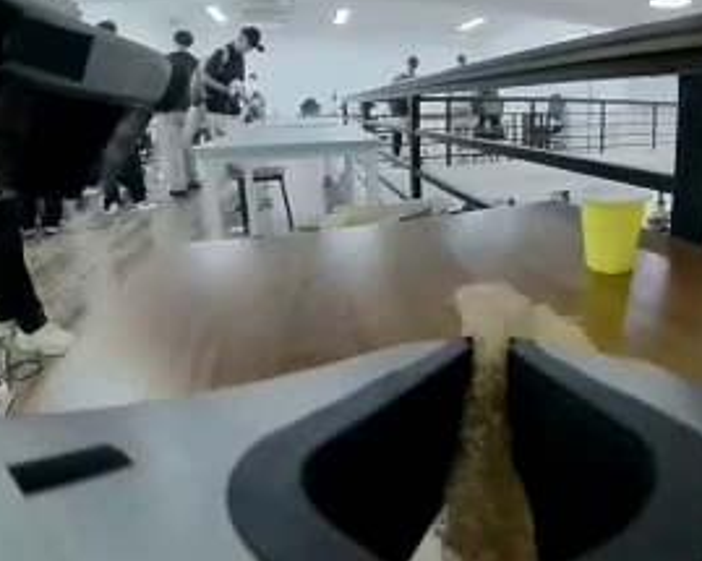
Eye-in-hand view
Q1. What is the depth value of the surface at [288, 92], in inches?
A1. roughly 189.6 in

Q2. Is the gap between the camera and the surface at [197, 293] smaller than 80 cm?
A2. yes

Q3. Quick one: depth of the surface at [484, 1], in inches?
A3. roughly 131.0 in

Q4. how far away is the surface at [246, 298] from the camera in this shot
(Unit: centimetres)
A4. roughly 37.7 cm

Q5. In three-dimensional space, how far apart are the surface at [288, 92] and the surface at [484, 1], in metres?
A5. roughly 2.729 m

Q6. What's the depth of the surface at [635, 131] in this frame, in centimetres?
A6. roughly 438.6 cm

